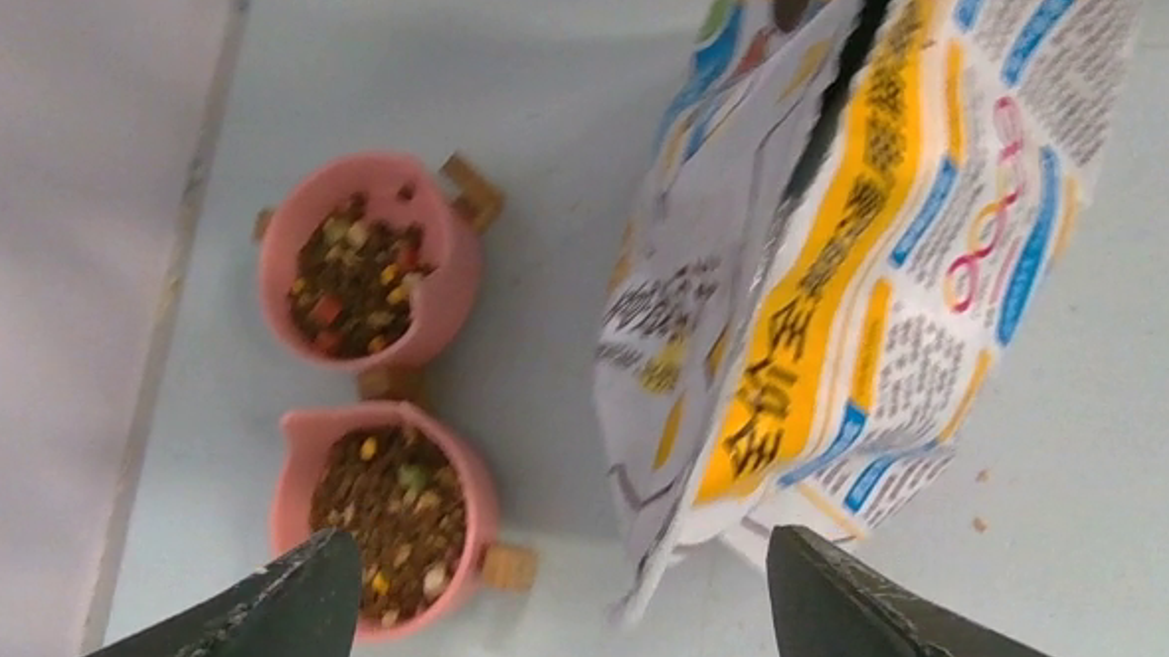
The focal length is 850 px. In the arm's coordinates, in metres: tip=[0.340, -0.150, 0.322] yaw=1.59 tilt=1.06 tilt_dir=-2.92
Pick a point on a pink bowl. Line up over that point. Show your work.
Pink bowl: pixel (374, 171)
Where the gripper would land: (648, 553)
Error right in the picture ≈ -0.215 m
Error up in the picture ≈ 0.230 m
Picture right, in the arm's axes = (cos(yaw), sin(yaw)) = (cos(1.59), sin(1.59)) = (-0.019, 1.000)
Picture up, in the arm's axes = (-sin(yaw), cos(yaw)) = (-1.000, -0.019)
Move = error right × picture right + error up × picture up = -0.215 × (-0.019, 1.000) + 0.230 × (-1.000, -0.019) = (-0.226, -0.219) m
Goal = tip + move = (0.340, -0.150) + (-0.226, -0.219) = (0.114, -0.369) m
Length of the move = √((-0.226)² + (-0.219)²) = 0.315 m
Lined up before moving (within 0.02 m)? 0.315 ≥ 0.02, so no
